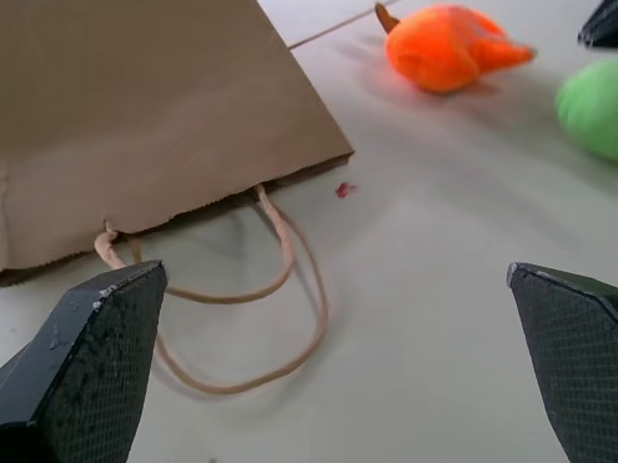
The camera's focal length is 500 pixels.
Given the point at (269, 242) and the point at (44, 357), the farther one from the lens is the point at (269, 242).
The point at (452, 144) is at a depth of 308 mm.
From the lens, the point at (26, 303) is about 222 mm away.
